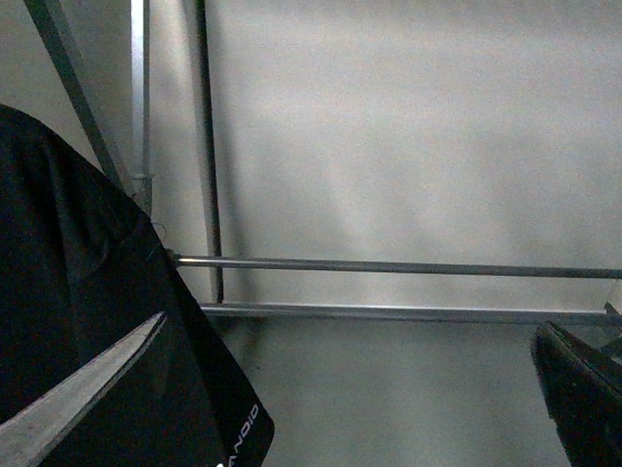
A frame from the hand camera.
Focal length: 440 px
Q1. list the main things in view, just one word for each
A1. fabric, bars, backdrop, gripper

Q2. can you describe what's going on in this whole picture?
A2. a piece of black fabric with pale lettering near its lower corner hangs down on the left side. behind it are two horizontal metal bars and some upright ones in front of a plain, pale grey-white backdrop. parts of the gripper poke in at the lower left and right edges.

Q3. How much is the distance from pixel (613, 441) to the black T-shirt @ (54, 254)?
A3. approx. 29.7 cm

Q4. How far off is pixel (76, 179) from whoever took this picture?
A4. approx. 27.4 cm

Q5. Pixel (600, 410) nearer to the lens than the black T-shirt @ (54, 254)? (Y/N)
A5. Y

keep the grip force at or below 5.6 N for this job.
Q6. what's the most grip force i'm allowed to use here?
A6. 5.6 N

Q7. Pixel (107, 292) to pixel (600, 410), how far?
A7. approx. 27.0 cm

